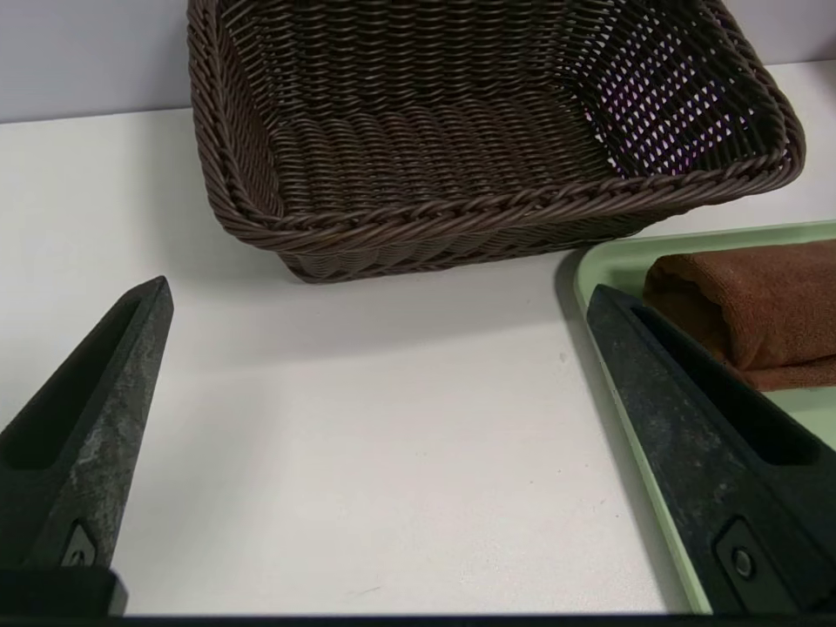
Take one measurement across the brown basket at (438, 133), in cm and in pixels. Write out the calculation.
Actual size ≈ 29.4 cm
Opposite edges: (198, 141), (803, 141)
Size in the image = 803 − 198 = 605 px
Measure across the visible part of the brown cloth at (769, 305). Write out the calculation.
Actual size ≈ 7.7 cm
Opposite edges: (767, 246), (774, 390)
Size in the image = √((774 − 767)² + (390 − 246)²) = 144 px
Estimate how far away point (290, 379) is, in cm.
31.5
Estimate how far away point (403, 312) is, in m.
0.336
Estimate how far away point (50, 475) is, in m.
0.072
